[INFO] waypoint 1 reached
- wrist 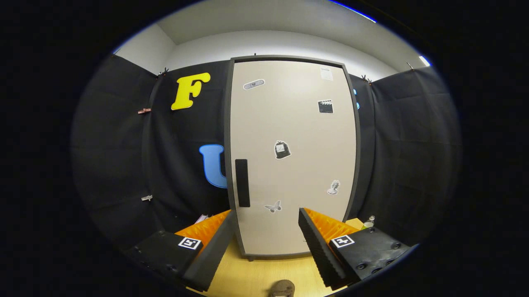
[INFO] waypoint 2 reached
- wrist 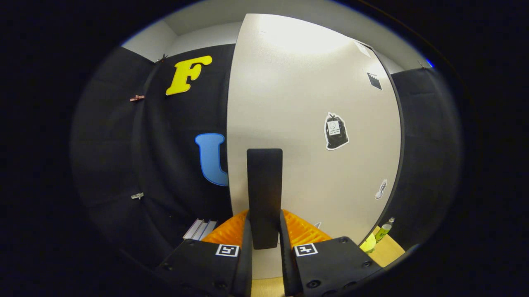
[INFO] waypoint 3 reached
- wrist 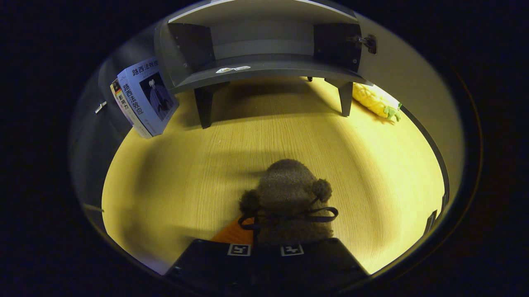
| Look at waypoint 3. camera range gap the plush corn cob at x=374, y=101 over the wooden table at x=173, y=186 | 2.9 inches |
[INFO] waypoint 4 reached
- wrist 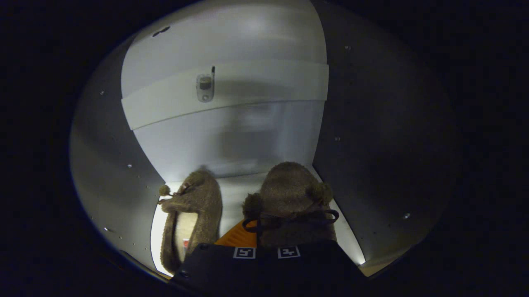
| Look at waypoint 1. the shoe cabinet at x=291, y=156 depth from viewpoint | 13.4 inches |
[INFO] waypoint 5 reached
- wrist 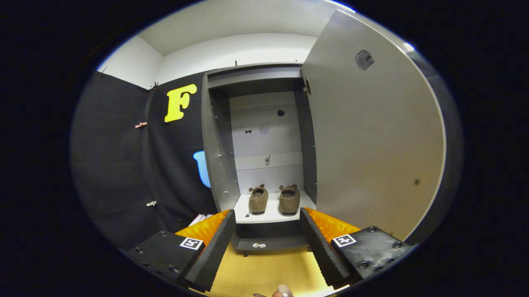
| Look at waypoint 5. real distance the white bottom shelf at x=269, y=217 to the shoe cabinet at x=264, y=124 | 18.6 inches |
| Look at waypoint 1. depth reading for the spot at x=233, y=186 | 13.8 inches |
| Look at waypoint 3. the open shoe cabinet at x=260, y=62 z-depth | 7.8 inches |
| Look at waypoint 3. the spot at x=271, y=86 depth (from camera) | 15.4 inches |
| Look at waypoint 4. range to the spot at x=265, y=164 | 10.5 inches |
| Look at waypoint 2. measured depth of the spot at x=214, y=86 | 21.8 inches |
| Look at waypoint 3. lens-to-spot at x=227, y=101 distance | 13.4 inches |
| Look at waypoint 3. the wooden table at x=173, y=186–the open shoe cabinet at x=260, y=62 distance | 11.6 inches |
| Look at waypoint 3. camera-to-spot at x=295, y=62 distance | 7.7 inches |
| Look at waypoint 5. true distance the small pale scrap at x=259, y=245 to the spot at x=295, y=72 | 30.3 inches |
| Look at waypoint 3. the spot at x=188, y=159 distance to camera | 8.4 inches |
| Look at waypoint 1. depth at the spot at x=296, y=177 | 13.7 inches |
